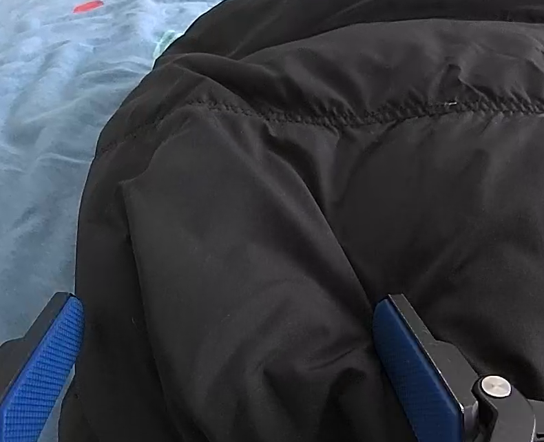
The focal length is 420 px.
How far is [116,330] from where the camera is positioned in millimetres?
116

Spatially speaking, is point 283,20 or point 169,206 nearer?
point 169,206

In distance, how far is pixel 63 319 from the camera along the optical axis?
96 millimetres

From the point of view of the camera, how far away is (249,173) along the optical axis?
0.130 m

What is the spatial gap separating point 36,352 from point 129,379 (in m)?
0.037

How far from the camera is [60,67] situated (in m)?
0.348

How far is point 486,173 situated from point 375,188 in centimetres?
3.8

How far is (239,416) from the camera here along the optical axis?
0.325 ft

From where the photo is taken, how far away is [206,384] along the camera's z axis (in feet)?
0.328

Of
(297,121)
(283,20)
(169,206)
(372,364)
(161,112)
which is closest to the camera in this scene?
(372,364)

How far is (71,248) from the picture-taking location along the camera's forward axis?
231mm

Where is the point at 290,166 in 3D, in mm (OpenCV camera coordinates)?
(6, -18, 138)

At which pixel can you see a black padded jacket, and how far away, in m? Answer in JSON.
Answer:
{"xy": [426, 162], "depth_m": 0.135}

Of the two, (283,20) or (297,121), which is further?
(283,20)

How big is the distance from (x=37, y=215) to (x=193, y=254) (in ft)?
0.594

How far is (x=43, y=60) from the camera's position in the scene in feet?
1.172

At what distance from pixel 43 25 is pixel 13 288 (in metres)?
0.370

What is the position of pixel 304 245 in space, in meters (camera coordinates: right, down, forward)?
(0.009, 0.007, 0.120)
